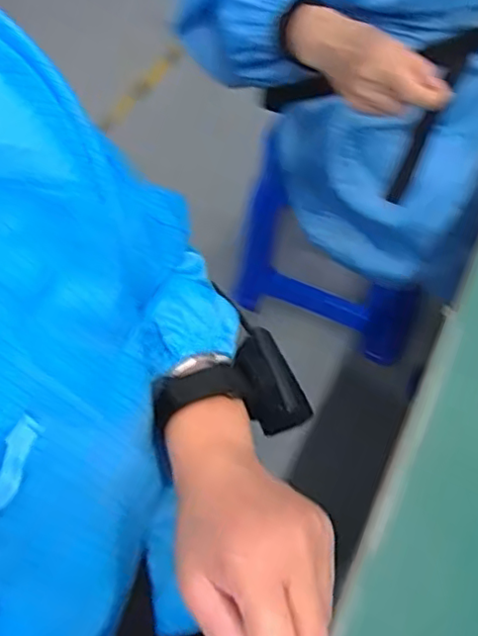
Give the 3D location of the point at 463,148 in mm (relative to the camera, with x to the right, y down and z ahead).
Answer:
(291, -219, 729)

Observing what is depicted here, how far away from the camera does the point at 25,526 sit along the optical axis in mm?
288

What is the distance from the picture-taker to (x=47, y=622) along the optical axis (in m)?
0.31

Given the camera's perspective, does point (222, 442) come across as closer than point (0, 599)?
No

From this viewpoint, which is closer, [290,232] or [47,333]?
[47,333]

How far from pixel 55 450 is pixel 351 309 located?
0.91 meters

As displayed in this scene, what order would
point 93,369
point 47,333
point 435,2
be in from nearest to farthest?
point 47,333, point 93,369, point 435,2

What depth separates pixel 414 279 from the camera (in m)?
0.87

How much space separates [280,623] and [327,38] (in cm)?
43.9

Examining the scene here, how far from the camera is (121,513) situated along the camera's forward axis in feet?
1.15

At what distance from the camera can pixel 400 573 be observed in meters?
0.39

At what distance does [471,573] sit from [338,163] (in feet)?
1.74

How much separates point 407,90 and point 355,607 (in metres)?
0.38

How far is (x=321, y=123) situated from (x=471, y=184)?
0.697 feet

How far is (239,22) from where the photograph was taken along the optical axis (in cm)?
55.7

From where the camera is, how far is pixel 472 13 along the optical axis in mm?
608

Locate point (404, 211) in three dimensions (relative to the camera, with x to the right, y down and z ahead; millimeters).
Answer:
(220, -142, 765)

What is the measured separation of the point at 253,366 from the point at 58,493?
0.15m

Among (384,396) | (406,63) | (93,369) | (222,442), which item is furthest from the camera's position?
(384,396)

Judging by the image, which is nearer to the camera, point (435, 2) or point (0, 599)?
point (0, 599)

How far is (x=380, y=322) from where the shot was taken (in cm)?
121.6

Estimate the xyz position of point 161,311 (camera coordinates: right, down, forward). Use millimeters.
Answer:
(-49, -7, 403)

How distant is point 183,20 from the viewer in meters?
0.64
